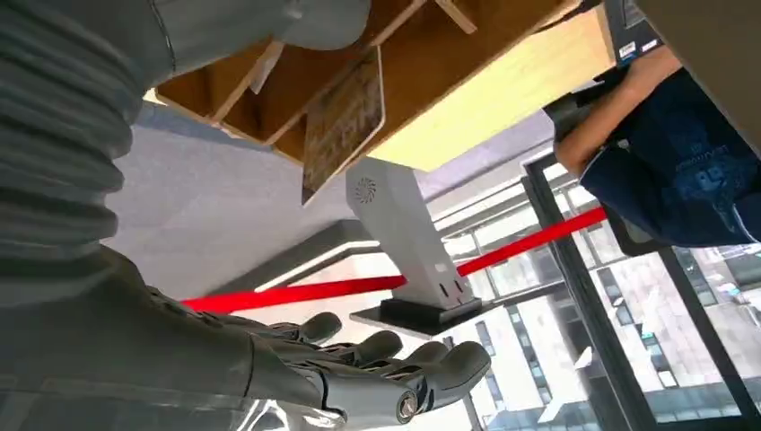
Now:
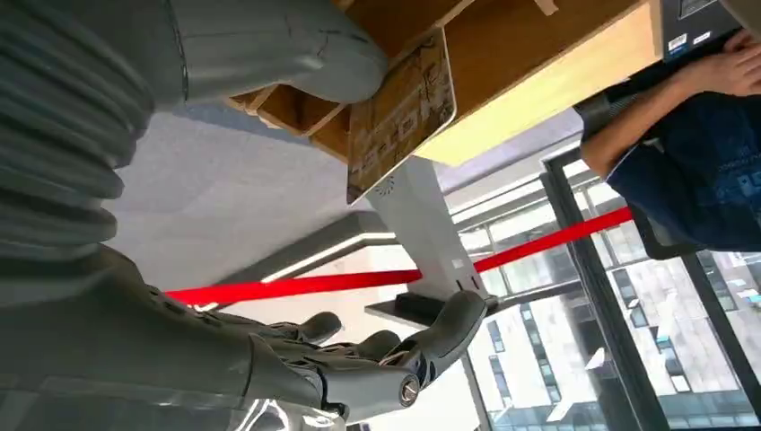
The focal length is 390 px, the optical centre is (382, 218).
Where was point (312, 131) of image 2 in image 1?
[273, 140]
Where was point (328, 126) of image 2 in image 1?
[288, 135]
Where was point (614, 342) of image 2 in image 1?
[600, 341]
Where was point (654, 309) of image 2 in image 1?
[639, 306]
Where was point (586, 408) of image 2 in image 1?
[577, 407]
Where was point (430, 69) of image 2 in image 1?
[367, 83]
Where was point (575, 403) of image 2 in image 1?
[566, 404]
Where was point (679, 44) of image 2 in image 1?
[629, 51]
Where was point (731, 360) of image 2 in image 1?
[712, 354]
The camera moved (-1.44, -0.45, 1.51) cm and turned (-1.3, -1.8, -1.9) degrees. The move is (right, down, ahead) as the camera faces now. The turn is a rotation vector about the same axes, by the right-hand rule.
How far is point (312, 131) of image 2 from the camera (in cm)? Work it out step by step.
In image 1: (273, 140)
Lens distortion: small
With the camera's turn undone = (273, 140) rotated by (1.3, 1.8, 1.9) degrees = (288, 128)
Shift in x = 288 − 312 = -24 px
Pixels from centre = 288 − 382 = -94 px
Depth = (focal length × move right − pixels from centre × move ahead) ÷ shift = (390 × (-1.44) − (-94) × 1.51) ÷ (-24) = (-561.6 − (-141.94)) ÷ (-24) = -419.66 ÷ (-24) = 17.5 cm
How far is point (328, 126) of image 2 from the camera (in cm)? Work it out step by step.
In image 1: (288, 135)
Lens distortion: small
With the camera's turn undone = (288, 135) rotated by (1.3, 1.8, 1.9) degrees = (303, 123)
Shift in x = 303 − 328 = -25 px
Pixels from centre = 303 − 382 = -79 px
Depth = (focal length × move right − pixels from centre × move ahead) ÷ shift = (390 × (-1.44) − (-79) × 1.51) ÷ (-25) = (-561.6 − (-119.29)) ÷ (-25) = -442.31 ÷ (-25) = 17.7 cm
